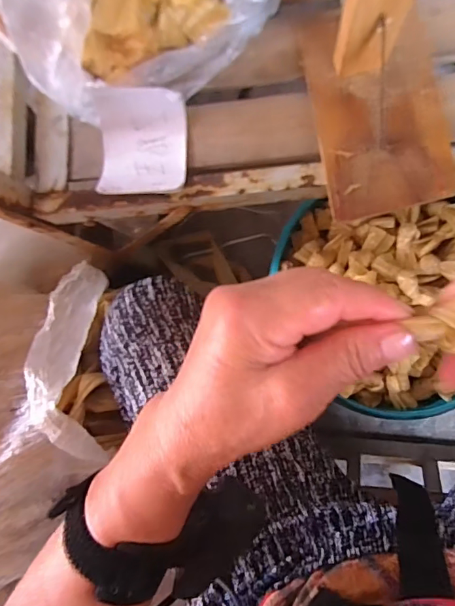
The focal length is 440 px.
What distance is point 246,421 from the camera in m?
0.18

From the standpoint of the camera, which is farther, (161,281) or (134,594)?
(161,281)

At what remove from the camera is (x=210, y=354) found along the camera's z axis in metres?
0.19

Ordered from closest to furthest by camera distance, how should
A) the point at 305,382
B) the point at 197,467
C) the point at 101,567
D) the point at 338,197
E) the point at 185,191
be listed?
the point at 305,382, the point at 197,467, the point at 101,567, the point at 338,197, the point at 185,191

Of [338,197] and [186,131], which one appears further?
[186,131]

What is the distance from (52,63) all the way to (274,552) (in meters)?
0.44

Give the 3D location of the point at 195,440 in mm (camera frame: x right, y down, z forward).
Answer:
(-12, 58, 196)

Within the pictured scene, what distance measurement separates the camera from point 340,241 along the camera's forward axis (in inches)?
17.99

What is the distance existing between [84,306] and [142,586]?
12.86 inches

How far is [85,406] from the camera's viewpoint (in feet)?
1.58

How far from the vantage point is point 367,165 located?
0.35m

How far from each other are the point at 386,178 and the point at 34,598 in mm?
348

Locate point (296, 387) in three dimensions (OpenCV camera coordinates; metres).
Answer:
(0.028, 0.033, 0.178)

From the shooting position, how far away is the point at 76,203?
0.41 metres

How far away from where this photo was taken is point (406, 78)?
0.34 meters

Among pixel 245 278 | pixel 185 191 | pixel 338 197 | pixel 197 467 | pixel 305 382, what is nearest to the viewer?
pixel 305 382

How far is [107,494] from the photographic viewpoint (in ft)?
0.73

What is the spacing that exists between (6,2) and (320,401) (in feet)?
1.23

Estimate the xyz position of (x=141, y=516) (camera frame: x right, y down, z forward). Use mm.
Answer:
(-38, 97, 214)

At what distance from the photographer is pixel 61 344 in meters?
0.47

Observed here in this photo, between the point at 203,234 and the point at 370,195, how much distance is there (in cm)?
42.8

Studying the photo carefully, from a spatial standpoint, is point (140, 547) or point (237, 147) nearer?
point (140, 547)

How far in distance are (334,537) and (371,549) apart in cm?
3.2
